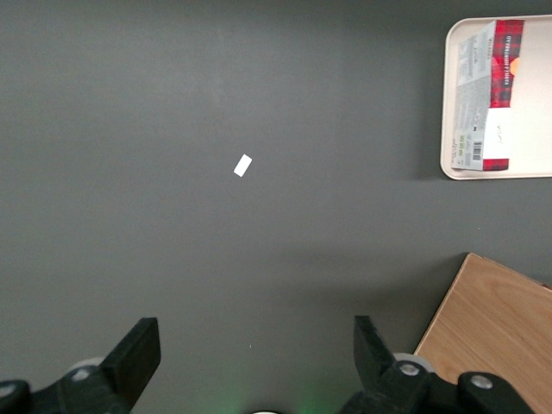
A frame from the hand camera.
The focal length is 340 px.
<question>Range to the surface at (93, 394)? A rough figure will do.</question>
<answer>The depth is 0.09 m.</answer>
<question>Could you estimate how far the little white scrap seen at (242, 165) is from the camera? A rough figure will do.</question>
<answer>Depth: 0.60 m.</answer>
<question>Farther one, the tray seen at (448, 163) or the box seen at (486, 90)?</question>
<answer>The tray is the farther one.</answer>
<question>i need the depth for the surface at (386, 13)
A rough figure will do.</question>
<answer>Maybe 0.55 m.</answer>
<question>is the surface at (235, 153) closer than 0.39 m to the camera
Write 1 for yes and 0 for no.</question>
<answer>0</answer>
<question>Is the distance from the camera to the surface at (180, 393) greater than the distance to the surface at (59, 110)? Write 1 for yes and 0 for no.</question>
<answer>1</answer>
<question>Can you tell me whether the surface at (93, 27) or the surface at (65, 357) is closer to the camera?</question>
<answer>The surface at (93, 27).</answer>
